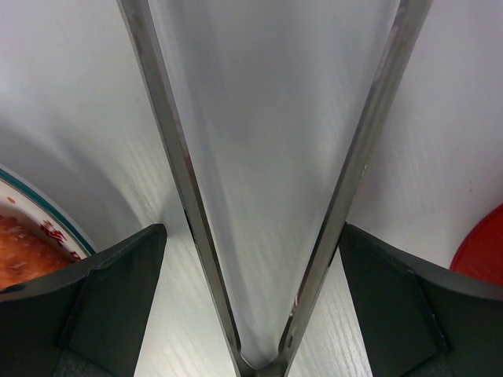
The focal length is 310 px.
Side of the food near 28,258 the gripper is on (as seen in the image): right
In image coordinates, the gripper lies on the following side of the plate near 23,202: right.
